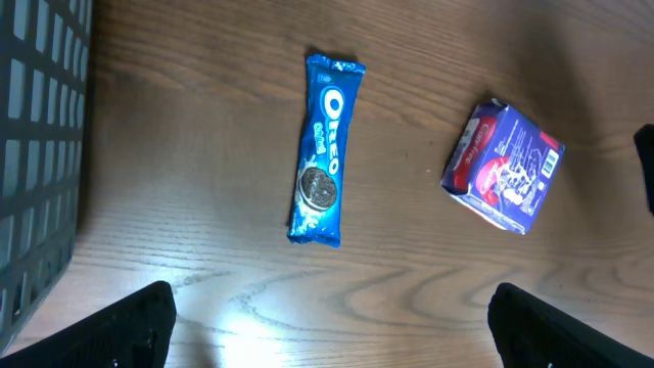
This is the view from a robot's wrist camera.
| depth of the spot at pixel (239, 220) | 35.0 centimetres. |
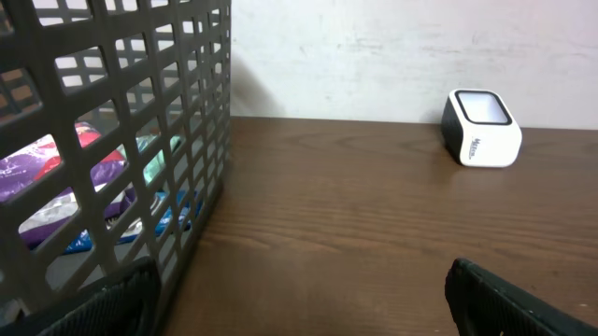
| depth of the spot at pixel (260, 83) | 56.1 centimetres. |
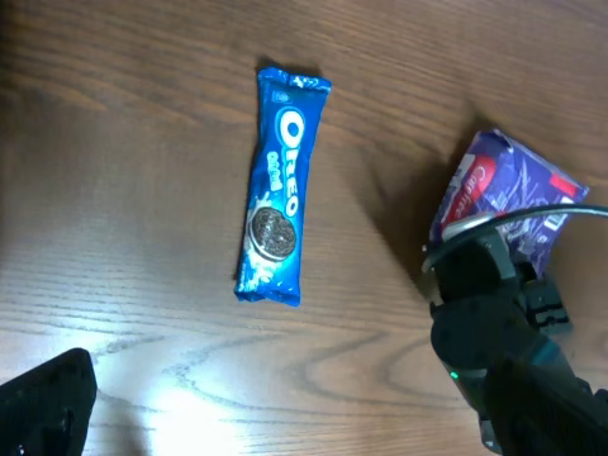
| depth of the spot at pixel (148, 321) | 34.2 centimetres. |
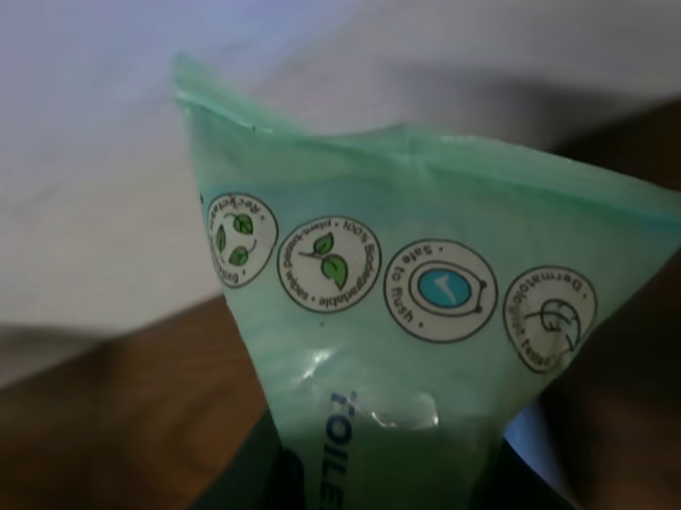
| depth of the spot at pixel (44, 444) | 44.4 centimetres. |
